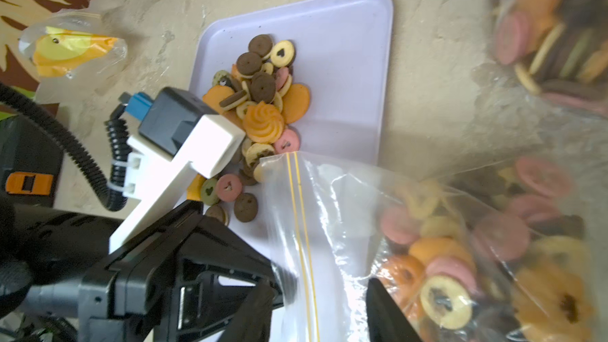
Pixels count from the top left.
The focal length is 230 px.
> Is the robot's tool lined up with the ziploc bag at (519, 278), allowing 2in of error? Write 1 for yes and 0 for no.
0
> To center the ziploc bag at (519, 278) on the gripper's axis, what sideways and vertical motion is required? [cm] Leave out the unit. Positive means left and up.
(-10.9, -2.0)
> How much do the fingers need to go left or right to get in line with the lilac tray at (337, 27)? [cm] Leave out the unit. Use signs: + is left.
-2.0
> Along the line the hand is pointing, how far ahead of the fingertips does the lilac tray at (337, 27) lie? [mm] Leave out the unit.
223
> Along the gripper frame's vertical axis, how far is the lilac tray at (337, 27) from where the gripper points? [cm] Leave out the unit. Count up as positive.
9.8
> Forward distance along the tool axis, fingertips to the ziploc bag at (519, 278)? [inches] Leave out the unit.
0.9
